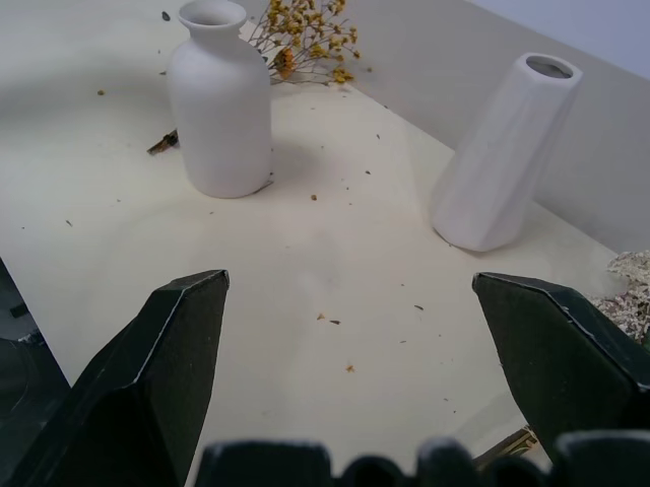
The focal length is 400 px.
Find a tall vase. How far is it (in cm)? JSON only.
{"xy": [217, 75], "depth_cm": 27.2}
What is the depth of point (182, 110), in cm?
28.7
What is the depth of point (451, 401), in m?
0.257
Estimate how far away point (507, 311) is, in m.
0.089
